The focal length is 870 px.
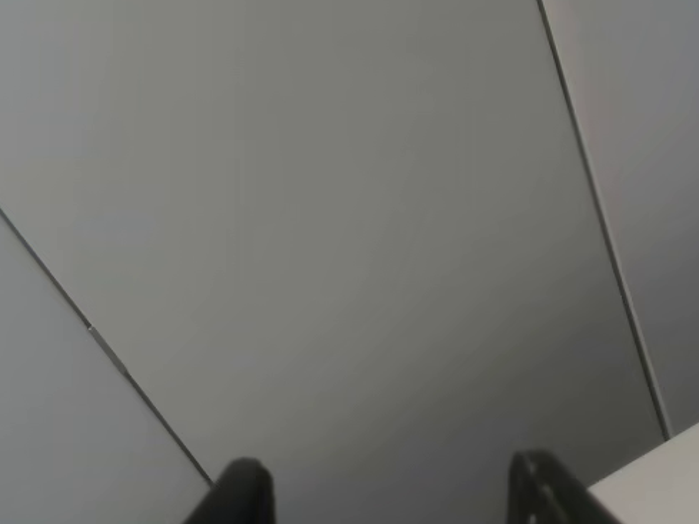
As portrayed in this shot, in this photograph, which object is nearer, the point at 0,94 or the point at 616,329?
the point at 0,94

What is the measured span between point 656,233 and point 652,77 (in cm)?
14.1

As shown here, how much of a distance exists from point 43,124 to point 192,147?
95 mm

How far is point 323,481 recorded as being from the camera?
0.75 m

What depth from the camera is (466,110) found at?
2.120 feet

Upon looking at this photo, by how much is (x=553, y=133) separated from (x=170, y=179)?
296 mm

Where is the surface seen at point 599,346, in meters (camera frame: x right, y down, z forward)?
(0.225, 0.076, 0.785)

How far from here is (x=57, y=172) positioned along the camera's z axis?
57.1cm

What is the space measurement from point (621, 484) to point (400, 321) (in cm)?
20.9

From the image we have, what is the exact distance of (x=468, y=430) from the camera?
77.6 centimetres

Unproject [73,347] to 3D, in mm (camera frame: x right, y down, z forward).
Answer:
(-198, 62, 625)

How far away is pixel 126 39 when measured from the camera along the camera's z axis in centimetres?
55.2

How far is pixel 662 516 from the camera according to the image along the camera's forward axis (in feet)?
2.07

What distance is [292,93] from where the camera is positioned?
1.963 feet

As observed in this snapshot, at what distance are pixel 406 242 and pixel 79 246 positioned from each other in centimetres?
24.3

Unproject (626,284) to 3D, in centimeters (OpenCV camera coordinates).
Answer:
(24.3, 2.0, 76.8)

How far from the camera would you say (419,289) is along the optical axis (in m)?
0.70

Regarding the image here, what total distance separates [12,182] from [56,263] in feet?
0.21

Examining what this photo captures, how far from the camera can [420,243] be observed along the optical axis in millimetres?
681
